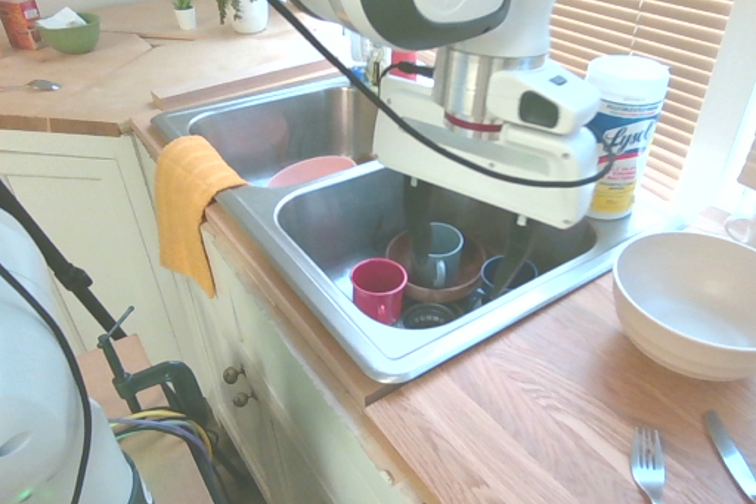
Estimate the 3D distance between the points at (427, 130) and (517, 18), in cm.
12.2
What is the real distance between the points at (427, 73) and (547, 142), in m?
0.118
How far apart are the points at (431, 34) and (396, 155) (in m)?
0.162
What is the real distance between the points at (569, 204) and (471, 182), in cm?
8.1
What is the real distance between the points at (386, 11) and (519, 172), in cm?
16.9
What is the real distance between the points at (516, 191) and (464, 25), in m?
0.142
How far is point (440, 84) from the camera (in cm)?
43.2
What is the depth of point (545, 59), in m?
0.412
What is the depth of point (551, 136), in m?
0.411
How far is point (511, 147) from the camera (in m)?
0.445
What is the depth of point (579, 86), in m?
0.409
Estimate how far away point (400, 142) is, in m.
0.499
